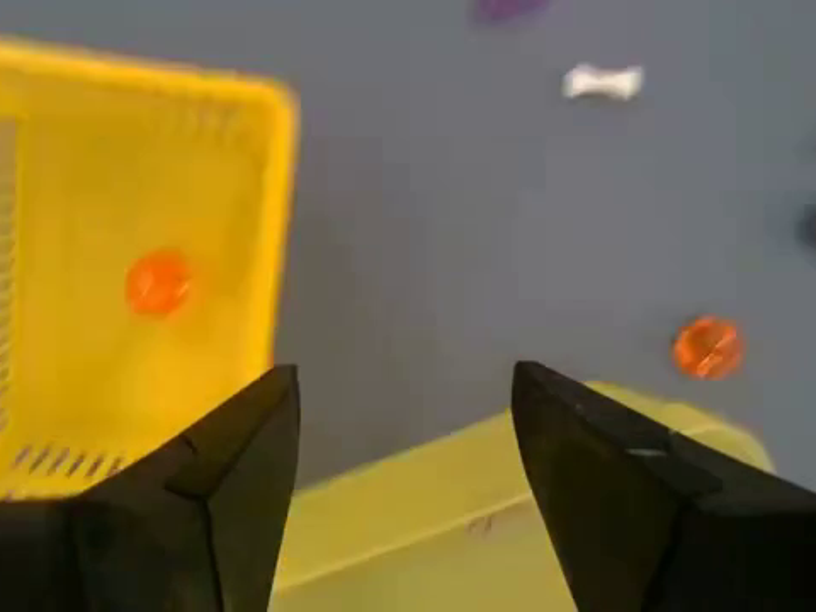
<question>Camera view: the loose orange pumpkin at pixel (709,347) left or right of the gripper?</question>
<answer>Right.</answer>
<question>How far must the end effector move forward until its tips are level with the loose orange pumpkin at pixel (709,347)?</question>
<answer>97 millimetres.</answer>
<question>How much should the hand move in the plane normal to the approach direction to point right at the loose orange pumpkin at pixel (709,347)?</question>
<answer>128 millimetres to the right / 34 millimetres down.</answer>
